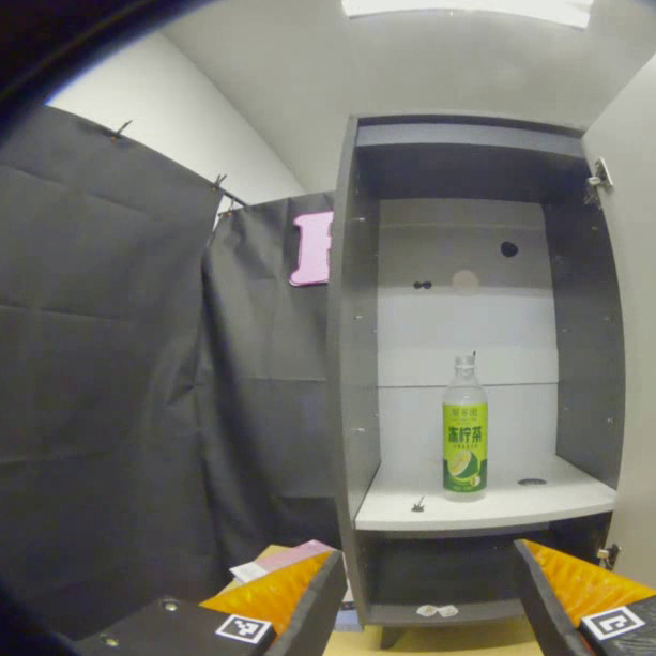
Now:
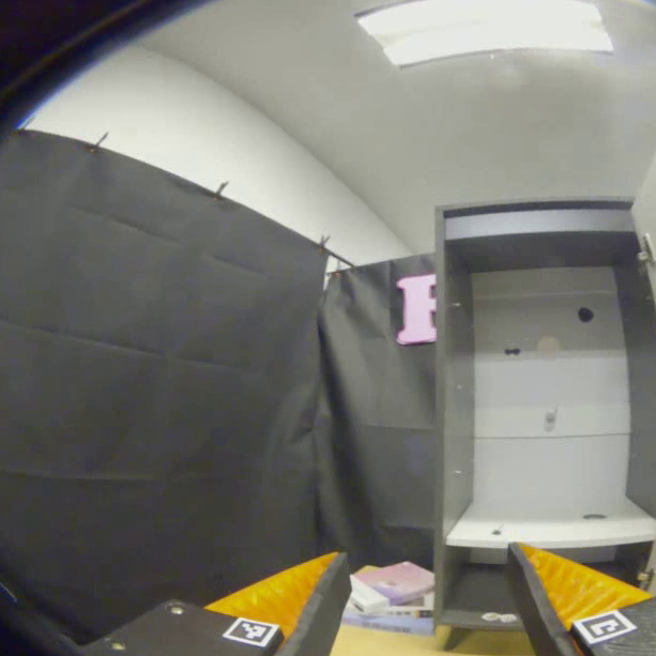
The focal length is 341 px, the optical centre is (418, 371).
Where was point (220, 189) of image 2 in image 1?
[121, 129]
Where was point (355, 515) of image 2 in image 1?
[249, 486]
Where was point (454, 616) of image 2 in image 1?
[384, 612]
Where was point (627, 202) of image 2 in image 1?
[577, 130]
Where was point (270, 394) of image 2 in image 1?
[145, 348]
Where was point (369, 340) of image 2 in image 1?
[258, 282]
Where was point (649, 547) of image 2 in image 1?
[606, 518]
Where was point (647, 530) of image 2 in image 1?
[604, 498]
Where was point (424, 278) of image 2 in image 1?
[323, 215]
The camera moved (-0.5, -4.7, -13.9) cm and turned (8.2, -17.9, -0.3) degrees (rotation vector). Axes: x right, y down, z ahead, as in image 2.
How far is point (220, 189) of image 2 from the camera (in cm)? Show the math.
In image 1: (121, 129)
Lens distortion: too large to triangulate
Depth ≈ 100.8 cm
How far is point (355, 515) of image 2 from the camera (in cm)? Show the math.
In image 1: (249, 486)
Lens distortion: too large to triangulate
Depth ≈ 117.3 cm
